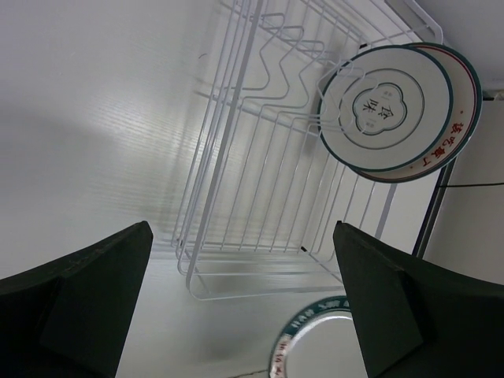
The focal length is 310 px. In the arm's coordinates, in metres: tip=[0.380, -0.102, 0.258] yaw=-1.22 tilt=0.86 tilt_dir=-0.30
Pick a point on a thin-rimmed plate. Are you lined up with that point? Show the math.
Thin-rimmed plate: pixel (386, 104)
Going straight down, the gripper lands at: (122, 166)
Error right in the picture ≈ 0.338 m
Error up in the picture ≈ 0.071 m
Picture right, in the arm's axes = (cos(yaw), sin(yaw)) = (cos(-1.22), sin(-1.22)) = (0.344, -0.939)
Picture up, in the arm's axes = (-sin(yaw), cos(yaw)) = (0.939, 0.344)
Move = error right × picture right + error up × picture up = 0.338 × (0.344, -0.939) + 0.071 × (0.939, 0.344) = (0.183, -0.293) m
Target = tip + move = (0.380, -0.102) + (0.183, -0.293) = (0.563, -0.395) m
Length of the move = √(0.183² + (-0.293)²) = 0.345 m
Lined up (within 0.02 m)? 0.345 ≥ 0.02, so no
